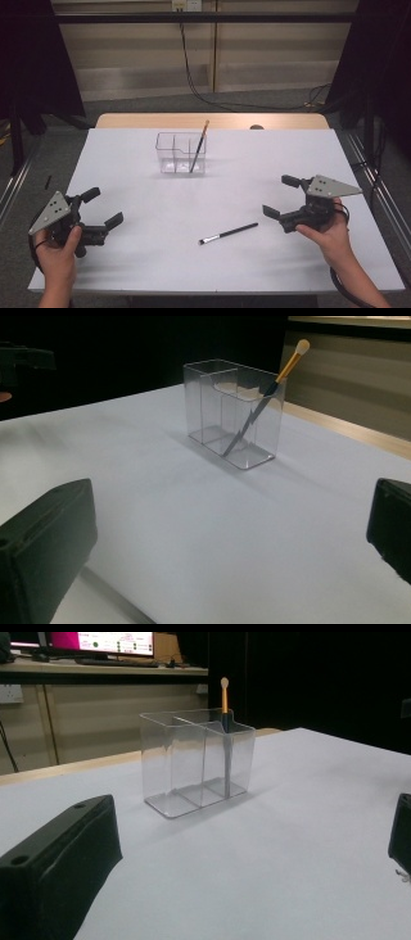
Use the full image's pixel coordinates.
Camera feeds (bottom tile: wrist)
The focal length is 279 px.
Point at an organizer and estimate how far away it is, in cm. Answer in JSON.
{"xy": [198, 761], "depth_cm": 28.9}
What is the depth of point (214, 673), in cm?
143.3
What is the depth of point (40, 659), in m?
1.336
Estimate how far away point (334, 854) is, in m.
0.267
